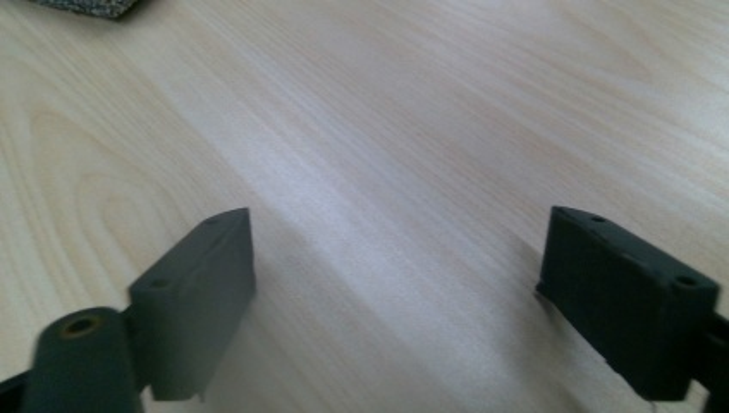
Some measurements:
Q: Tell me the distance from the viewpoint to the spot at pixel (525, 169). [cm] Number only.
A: 11.9
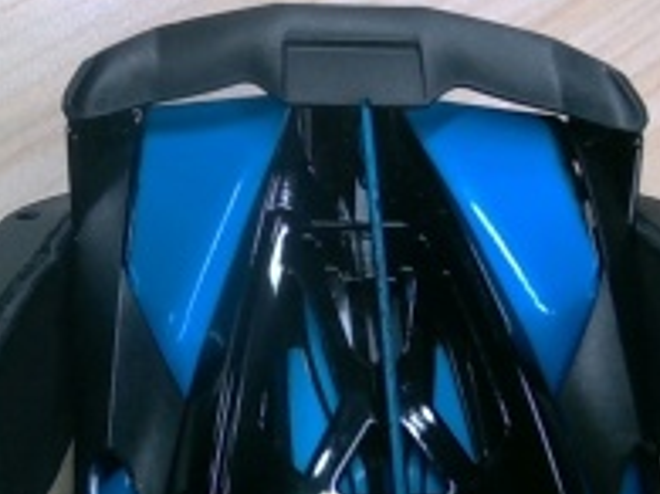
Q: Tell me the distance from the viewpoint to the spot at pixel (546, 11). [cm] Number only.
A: 14.1
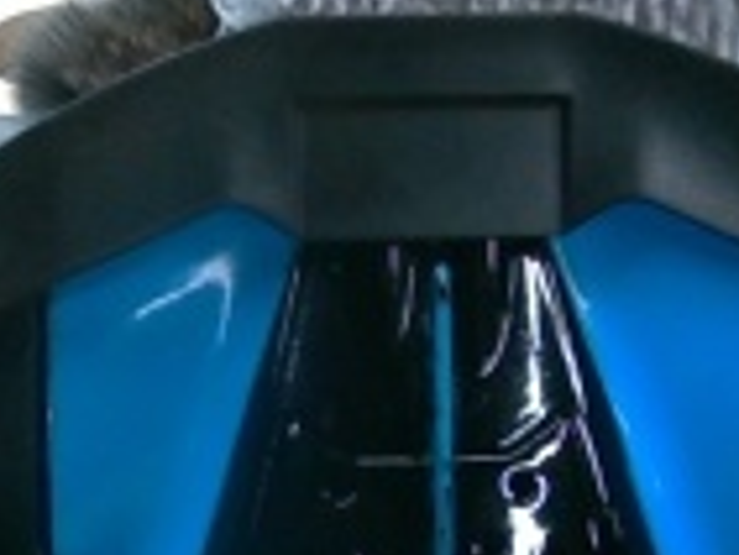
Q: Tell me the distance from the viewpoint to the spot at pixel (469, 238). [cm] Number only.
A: 7.3
